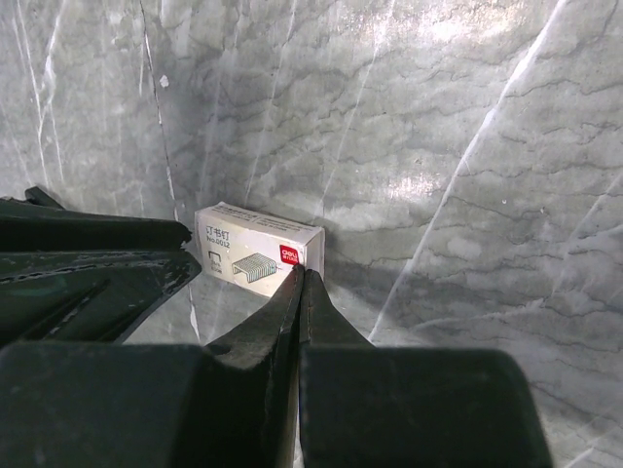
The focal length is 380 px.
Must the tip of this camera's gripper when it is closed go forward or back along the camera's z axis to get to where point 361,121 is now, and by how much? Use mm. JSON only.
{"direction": "back", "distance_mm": 23}

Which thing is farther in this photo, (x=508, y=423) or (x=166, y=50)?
(x=166, y=50)

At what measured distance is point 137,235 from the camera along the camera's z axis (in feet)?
0.565

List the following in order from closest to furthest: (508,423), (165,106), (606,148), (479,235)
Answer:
(508,423), (606,148), (479,235), (165,106)

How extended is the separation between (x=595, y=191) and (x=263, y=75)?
113mm

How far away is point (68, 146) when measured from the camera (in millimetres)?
262

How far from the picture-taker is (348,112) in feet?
0.420

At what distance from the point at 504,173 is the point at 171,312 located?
0.721 ft

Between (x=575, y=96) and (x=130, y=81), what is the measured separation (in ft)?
0.637

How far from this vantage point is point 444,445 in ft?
0.095

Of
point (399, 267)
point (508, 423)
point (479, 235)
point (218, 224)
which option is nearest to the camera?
point (508, 423)

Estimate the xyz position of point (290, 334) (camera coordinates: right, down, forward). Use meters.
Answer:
(-0.006, 0.023, 0.086)

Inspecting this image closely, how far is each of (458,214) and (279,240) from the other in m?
0.064

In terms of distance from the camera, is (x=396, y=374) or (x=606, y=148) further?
(x=606, y=148)

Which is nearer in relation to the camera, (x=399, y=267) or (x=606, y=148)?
(x=606, y=148)

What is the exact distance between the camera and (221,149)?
171mm

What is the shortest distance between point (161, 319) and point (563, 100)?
0.259 meters

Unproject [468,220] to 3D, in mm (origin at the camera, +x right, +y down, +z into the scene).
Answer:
(46, -3, 116)

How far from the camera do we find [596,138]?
91 millimetres

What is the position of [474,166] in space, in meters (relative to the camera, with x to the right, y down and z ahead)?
(0.045, -0.019, 0.110)

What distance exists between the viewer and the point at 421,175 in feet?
0.394

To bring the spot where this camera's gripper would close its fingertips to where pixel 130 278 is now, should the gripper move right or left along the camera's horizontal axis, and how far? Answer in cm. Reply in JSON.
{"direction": "left", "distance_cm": 6.8}

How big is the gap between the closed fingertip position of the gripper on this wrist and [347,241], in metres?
0.022

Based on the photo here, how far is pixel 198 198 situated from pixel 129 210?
0.074m

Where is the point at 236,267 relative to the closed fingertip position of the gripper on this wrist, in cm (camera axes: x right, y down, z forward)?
(-3.0, -0.3, 1.5)

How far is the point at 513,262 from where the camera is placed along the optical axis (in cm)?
11.2

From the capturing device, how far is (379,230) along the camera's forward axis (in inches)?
5.35
